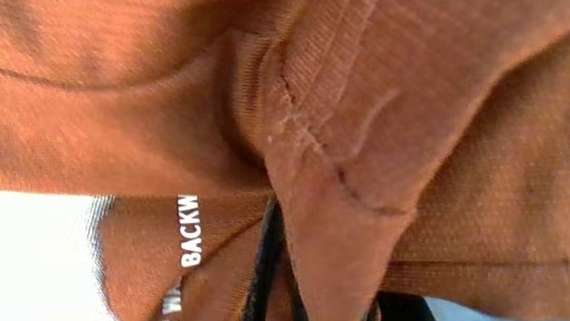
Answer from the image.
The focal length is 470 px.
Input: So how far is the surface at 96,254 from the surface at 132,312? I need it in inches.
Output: 0.8 inches
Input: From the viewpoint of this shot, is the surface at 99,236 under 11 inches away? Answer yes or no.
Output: Yes
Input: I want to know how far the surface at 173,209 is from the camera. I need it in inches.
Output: 5.1 inches
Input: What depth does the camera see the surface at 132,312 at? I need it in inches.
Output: 5.2 inches
